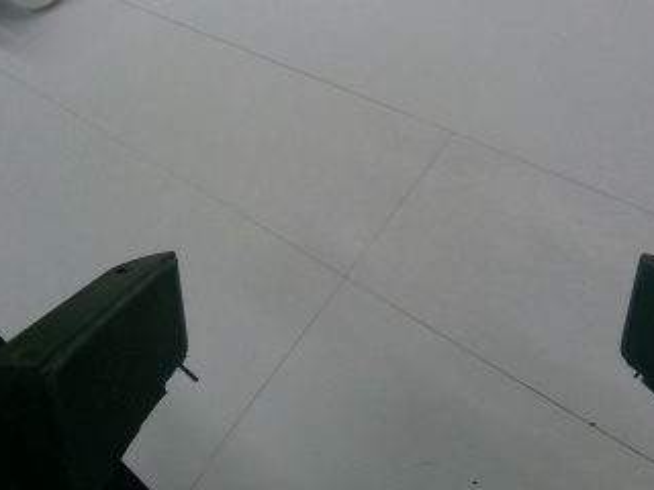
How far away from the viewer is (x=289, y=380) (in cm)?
18.1

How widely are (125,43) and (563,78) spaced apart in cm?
27.8

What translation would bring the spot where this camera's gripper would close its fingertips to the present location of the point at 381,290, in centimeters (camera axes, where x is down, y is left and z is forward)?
(1.3, -0.6, 7.9)

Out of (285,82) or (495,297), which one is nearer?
(495,297)

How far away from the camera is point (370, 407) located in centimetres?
17.0

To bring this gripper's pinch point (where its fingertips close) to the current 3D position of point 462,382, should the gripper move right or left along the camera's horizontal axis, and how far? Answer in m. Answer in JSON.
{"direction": "right", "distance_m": 0.034}

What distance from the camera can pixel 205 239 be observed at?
222mm

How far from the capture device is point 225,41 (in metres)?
0.291

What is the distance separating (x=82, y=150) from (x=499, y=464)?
270 mm

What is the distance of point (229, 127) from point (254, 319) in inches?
4.58

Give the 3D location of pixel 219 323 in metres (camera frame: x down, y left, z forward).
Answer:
(0.035, 0.047, 0.199)

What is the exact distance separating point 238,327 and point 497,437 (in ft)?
0.371

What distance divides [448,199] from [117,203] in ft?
0.566

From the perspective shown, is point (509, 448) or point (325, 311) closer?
point (509, 448)

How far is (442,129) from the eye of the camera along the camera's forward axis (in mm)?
223

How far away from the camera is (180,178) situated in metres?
0.244

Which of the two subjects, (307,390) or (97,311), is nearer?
(97,311)

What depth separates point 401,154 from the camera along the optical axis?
22.1 cm

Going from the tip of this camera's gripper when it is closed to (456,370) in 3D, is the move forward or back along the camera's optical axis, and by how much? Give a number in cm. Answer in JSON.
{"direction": "forward", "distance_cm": 5.7}

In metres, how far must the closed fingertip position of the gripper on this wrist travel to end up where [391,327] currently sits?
0.076

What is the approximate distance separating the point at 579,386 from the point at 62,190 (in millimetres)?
272

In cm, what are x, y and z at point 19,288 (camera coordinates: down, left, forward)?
(2.2, 15.2, 23.2)

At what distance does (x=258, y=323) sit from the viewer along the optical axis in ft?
0.642

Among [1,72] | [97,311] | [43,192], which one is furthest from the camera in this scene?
[1,72]

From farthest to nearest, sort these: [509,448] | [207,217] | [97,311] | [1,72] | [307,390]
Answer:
[1,72] → [207,217] → [307,390] → [509,448] → [97,311]

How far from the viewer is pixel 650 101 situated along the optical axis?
8.09 inches

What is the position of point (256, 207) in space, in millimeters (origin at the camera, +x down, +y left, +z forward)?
(-19, 34, 224)
